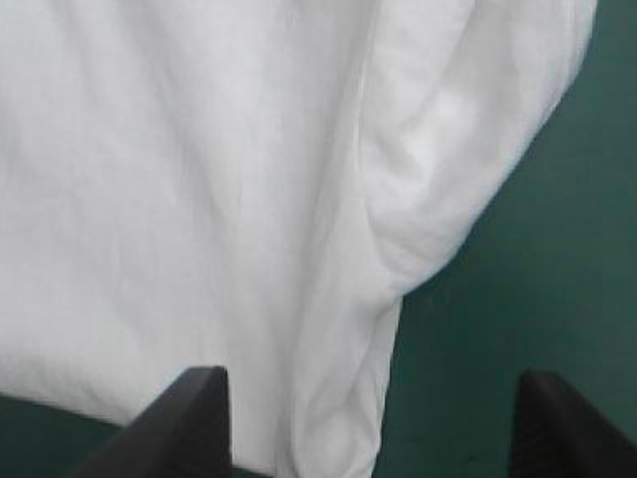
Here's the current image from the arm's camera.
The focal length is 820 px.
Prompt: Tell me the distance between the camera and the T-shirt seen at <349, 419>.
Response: 0.26 metres

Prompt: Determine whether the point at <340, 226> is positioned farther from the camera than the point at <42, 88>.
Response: no

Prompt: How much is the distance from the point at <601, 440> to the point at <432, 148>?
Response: 0.17 metres

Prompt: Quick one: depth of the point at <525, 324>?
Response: 0.27 metres

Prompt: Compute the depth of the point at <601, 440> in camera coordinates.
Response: 0.10 metres

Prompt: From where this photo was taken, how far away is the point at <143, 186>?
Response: 0.29 metres

